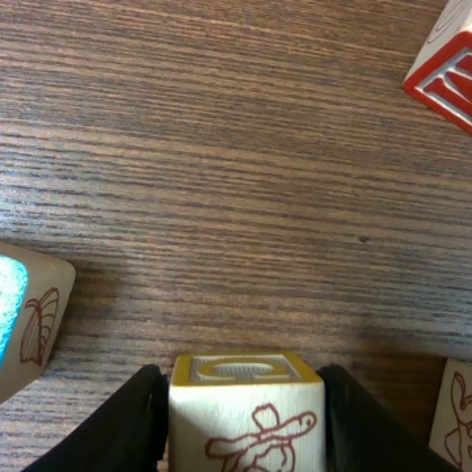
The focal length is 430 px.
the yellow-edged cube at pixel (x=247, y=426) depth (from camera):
75 mm
